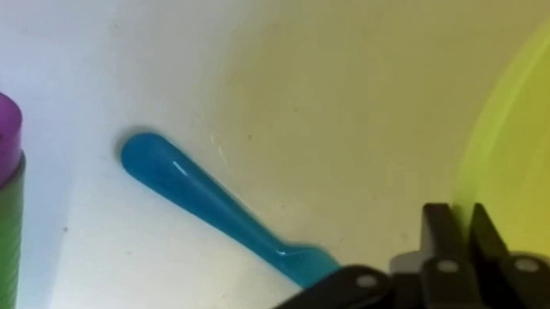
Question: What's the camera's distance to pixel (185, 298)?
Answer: approximately 295 millimetres

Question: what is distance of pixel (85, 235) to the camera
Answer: approximately 276 millimetres

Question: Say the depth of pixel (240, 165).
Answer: approximately 277 millimetres

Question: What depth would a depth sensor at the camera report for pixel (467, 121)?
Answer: approximately 289 millimetres

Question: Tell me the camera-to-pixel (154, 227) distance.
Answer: approximately 280 millimetres

